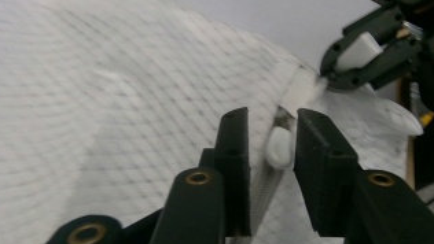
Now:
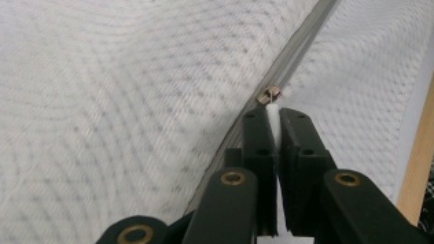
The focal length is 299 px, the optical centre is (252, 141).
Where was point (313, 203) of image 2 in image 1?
on the gripper
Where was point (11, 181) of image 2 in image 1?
out of view
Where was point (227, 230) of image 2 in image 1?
on the gripper
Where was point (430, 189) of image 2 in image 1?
out of view
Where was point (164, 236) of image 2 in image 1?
on the gripper
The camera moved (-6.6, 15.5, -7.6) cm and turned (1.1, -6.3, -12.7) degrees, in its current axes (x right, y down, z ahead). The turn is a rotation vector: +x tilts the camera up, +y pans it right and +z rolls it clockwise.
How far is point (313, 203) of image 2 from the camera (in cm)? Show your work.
Same point in image 1: it moves with the camera, so can't triangulate
Depth ~ 8.4 cm
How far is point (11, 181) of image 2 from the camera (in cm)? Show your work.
Same point in image 1: out of view, so can't triangulate
Depth ~ 11.8 cm
